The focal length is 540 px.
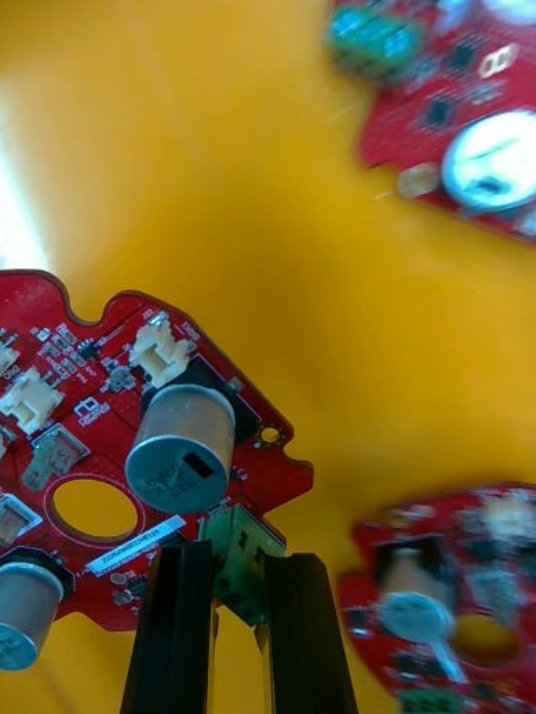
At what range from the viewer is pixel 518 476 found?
13.9cm

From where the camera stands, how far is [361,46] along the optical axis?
0.309 ft

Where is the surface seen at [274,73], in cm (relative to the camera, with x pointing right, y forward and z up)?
(0.2, 11.3, 6.2)

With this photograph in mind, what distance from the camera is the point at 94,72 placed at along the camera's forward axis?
0.12 meters

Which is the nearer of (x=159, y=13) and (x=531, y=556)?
(x=159, y=13)

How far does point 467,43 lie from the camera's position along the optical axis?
0.10m

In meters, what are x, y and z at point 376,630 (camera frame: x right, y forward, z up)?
(0.031, 0.161, -0.077)

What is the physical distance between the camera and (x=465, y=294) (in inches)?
4.91

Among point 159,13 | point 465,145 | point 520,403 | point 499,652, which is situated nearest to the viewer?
point 465,145

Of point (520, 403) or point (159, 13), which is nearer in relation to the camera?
point (159, 13)

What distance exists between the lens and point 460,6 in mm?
98

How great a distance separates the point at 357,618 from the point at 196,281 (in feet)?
0.35

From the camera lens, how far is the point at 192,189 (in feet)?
0.41

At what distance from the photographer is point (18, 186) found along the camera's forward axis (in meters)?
0.13

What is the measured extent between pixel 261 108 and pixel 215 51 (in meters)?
0.02

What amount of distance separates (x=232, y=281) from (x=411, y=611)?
3.46 inches

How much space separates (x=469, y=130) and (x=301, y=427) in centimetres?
8.2
